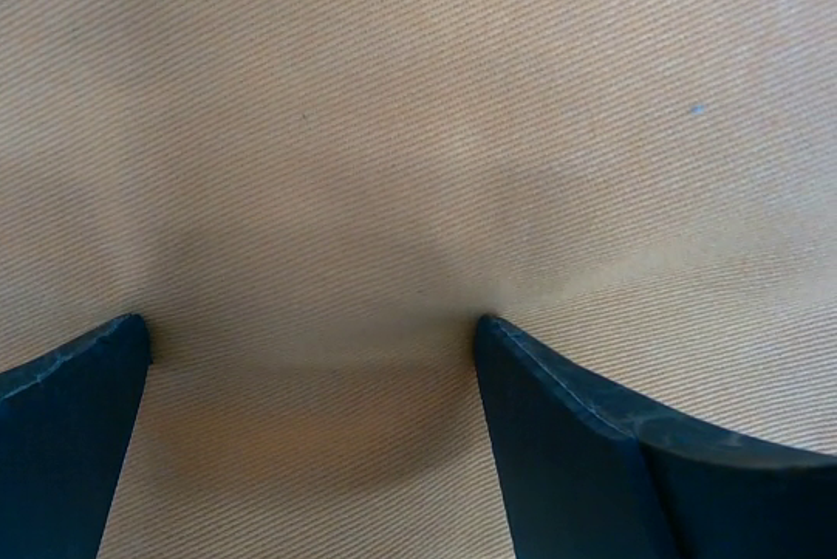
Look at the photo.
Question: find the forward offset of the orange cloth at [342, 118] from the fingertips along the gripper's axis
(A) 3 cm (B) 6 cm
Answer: A

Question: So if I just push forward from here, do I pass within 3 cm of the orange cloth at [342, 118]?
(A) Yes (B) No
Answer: B

